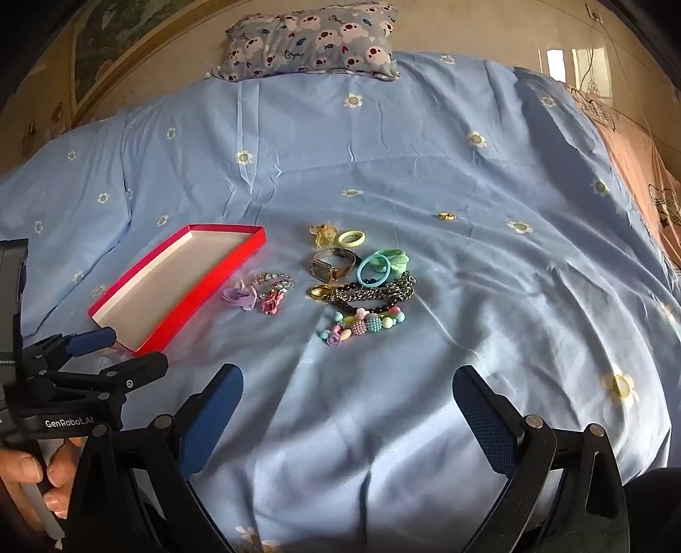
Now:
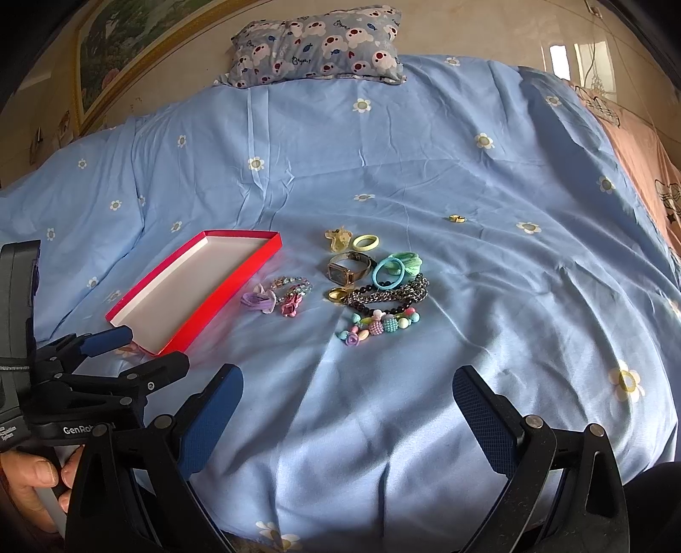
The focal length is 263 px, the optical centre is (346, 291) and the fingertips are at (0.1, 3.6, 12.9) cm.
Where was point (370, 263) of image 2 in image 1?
[354, 260]
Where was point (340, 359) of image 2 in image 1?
[321, 360]
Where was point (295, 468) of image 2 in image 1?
[273, 474]
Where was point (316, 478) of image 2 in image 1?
[295, 485]
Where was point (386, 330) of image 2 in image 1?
[369, 330]
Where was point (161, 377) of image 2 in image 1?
[140, 376]
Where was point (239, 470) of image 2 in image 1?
[215, 474]
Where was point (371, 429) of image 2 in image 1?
[352, 435]
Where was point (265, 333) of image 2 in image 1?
[245, 331]
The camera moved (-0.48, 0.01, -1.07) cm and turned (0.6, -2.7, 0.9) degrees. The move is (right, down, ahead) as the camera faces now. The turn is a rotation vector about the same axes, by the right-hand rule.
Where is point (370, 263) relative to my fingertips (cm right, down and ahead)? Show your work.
Match in image 1: (354, 260)
Lens distortion: small
With the camera's turn undone = (354, 260) rotated by (-0.6, 2.7, -0.9) degrees = (366, 262)
Shift in x = 366 - 370 = -4 px, too small to triangulate
Depth by eye ≈ 33.6 cm
Right of the camera = (x - centre x) · depth / focal length = (370 - 346) · 33.6 / 263 = 3.1 cm
Down from the camera = (y - centre y) · depth / focal length = (263 - 291) · 33.6 / 263 = -3.6 cm
Offset = (right, down, depth) - fingertips = (3.1, -3.6, 33.6) - (0.1, 3.6, 12.9) = (3.0, -7.2, 20.7) cm
Between the fingers? no
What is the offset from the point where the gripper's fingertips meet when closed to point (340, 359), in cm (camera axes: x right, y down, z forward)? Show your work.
Match in image 1: (321, 360)
Lens distortion: small
With the camera's turn undone = (321, 360) rotated by (-0.6, 2.7, -0.9) degrees = (335, 363)
Shift in x = 335 - 340 = -5 px, too small to triangulate
Depth by eye ≈ 21.8 cm
Right of the camera ≈ -0.5 cm
Down from the camera ≈ 5.8 cm
Offset = (right, down, depth) - fingertips = (-0.5, 5.8, 21.8) - (0.1, 3.6, 12.9) = (-0.6, 2.2, 8.9) cm
Between the fingers? no
